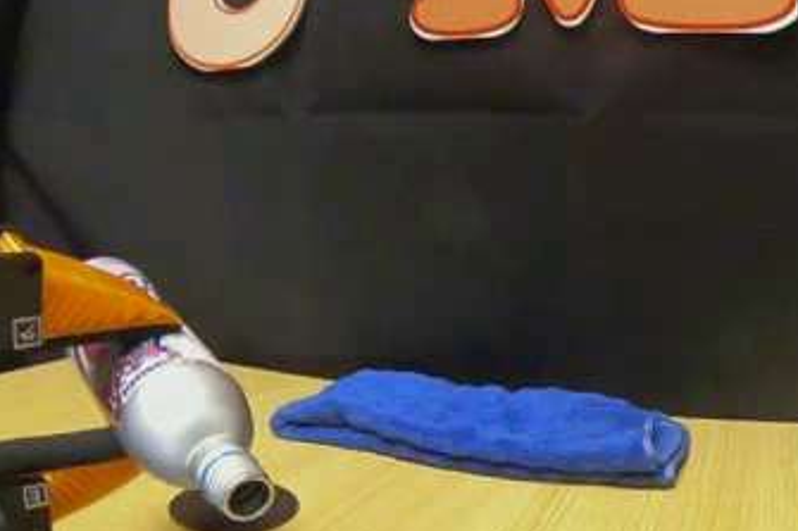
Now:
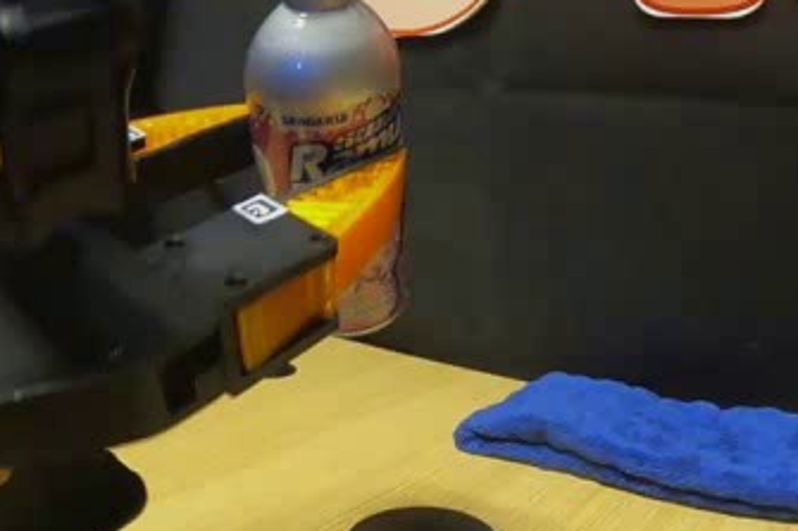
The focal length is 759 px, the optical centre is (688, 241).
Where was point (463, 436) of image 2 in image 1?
[277, 424]
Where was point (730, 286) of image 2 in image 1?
[505, 280]
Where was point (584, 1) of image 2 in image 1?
[370, 29]
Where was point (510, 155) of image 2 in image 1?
[312, 174]
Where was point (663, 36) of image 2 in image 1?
[436, 57]
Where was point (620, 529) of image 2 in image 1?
[406, 494]
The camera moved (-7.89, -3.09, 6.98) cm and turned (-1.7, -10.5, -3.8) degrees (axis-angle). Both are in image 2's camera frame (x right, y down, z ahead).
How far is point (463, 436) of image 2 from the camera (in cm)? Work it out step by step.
Match in image 1: (277, 424)
Lens distortion: too large to triangulate
Depth by eye ≈ 58.3 cm
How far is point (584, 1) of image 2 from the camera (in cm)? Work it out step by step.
Match in image 1: (370, 29)
Lens distortion: too large to triangulate
Depth by eye ≈ 66.0 cm
